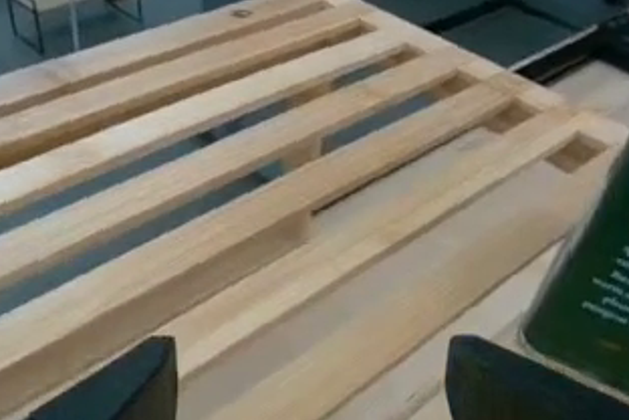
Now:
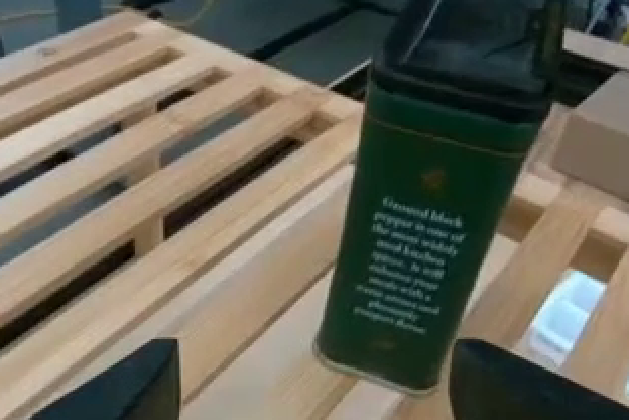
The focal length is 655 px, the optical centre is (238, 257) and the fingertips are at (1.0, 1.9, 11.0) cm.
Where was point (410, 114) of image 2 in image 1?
out of view
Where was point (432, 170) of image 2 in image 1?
out of view
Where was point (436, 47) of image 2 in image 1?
out of view
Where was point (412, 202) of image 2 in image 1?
out of view
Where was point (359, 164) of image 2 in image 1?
out of view
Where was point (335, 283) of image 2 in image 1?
[564, 274]
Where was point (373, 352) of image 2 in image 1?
[595, 351]
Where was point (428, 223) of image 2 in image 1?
out of view
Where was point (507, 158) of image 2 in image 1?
out of view
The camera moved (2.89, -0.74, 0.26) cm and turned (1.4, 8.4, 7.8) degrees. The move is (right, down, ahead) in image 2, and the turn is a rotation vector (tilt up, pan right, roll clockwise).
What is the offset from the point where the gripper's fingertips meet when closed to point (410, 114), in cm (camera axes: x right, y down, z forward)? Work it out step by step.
In image 1: out of view, so can't triangulate
Depth by eye ≈ 11.6 cm
Right of the camera = (x - centre x) * depth / focal length = (410 - 238) * 11.6 / 655 = 3.0 cm
Down from the camera = (y - centre y) * depth / focal length = (114 - 257) * 11.6 / 655 = -2.5 cm
From the fingertips = (right, down, depth) - fingertips = (3.0, -2.5, 11.6) - (1.0, 1.9, 11.0) = (2.0, -4.4, 0.6) cm
Between the fingers? no
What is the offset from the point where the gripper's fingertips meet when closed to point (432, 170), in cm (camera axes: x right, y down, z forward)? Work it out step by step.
In image 1: out of view, so can't triangulate
Depth by eye ≈ 12.1 cm
Right of the camera = (x - centre x) * depth / focal length = (432 - 238) * 12.1 / 655 = 3.6 cm
Down from the camera = (y - centre y) * depth / focal length = (170 - 257) * 12.1 / 655 = -1.6 cm
From the fingertips = (right, down, depth) - fingertips = (3.6, -1.6, 12.1) - (1.0, 1.9, 11.0) = (2.6, -3.5, 1.1) cm
Between the fingers? no
